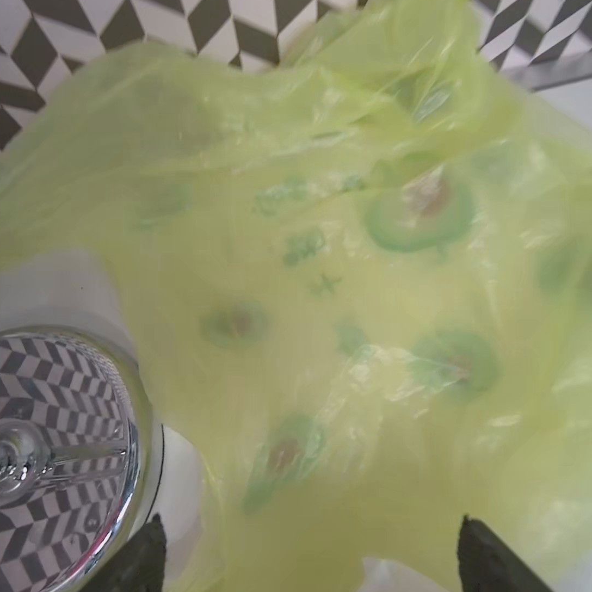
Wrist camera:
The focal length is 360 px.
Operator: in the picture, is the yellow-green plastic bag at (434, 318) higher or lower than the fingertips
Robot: higher
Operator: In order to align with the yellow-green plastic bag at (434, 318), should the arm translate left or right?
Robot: right
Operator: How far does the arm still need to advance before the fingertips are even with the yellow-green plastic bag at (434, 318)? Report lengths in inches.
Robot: 5.4
